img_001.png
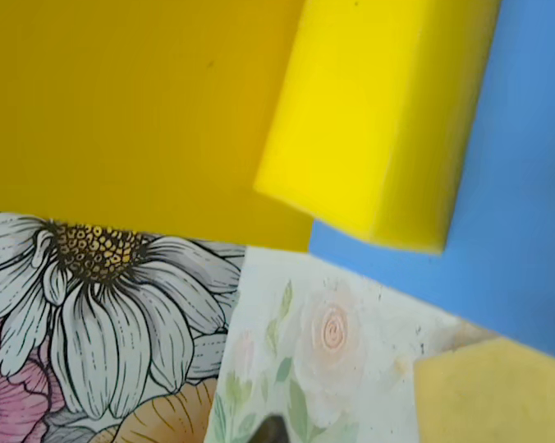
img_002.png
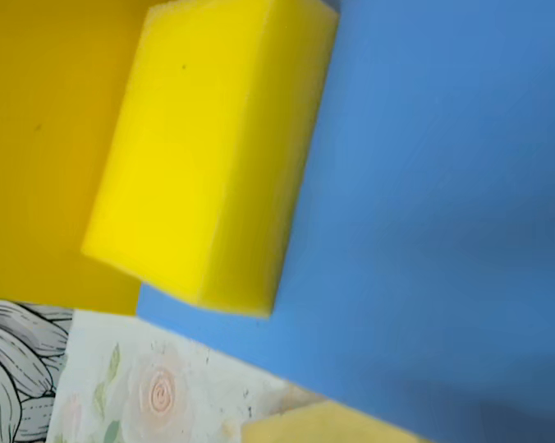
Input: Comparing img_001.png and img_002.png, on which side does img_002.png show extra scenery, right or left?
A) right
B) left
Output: A
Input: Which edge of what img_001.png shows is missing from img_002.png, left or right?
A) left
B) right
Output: A
